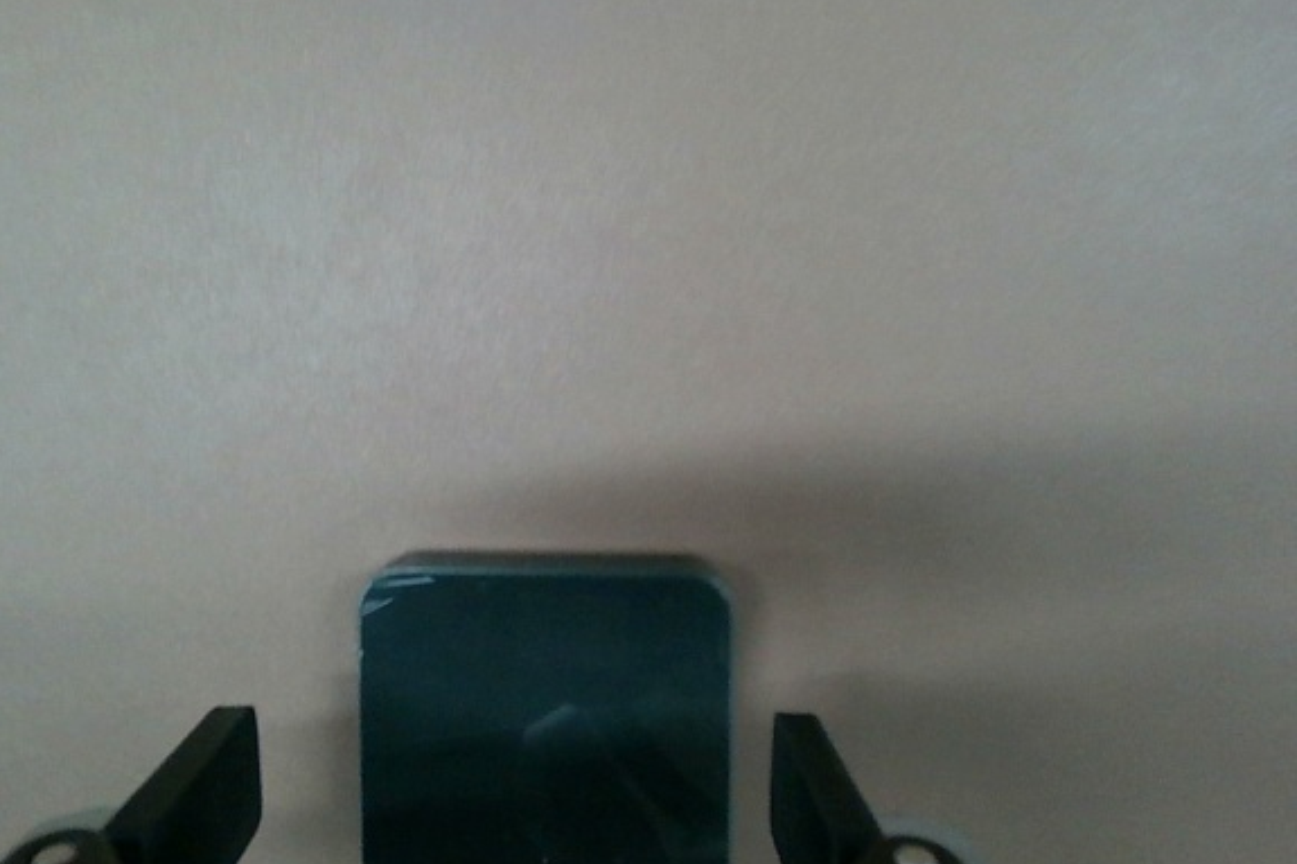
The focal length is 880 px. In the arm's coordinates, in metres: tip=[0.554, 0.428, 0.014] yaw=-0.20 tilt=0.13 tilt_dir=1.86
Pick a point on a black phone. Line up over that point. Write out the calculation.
Black phone: at (542, 754)
Spot straight below the gripper: (525, 726)
Gap right in the image ≈ 0.003 m
Gap up in the image ≈ -0.005 m
Image right, in the arm's axes = (cos(yaw), sin(yaw)) = (cos(-0.20), sin(-0.20)) = (0.980, -0.199)
Image up, in the arm's axes = (-sin(yaw), cos(yaw)) = (0.199, 0.980)
Move = gap right × image right + gap up × image up = 0.003 × (0.980, -0.199) + (-0.005) × (0.199, 0.980) = (0.002, -0.005) m
Target = tip + move = (0.554, 0.428) + (0.002, -0.005) = (0.556, 0.423) m
Distance to move = √(0.002² + (-0.005)²) = 0.005 m
Lined up before moving (within 0.02 m)? 0.005 < 0.02, so yes
